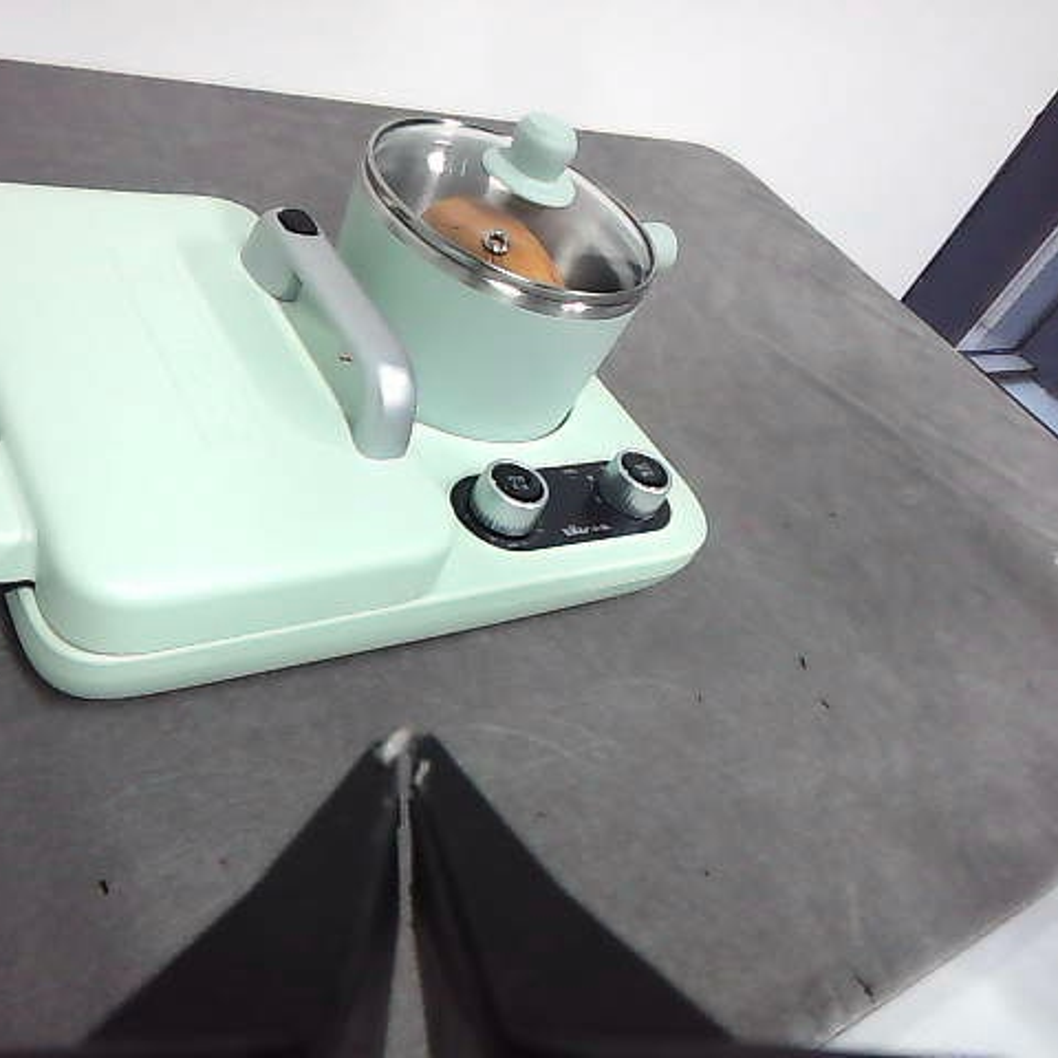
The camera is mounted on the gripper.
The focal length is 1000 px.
Question: How long is the lid located at column 492, row 203, measured along its longest visible side?
[1] 31.4 centimetres
[2] 7.5 centimetres
[3] 15.3 centimetres
[4] 64.1 centimetres
Answer: [3]

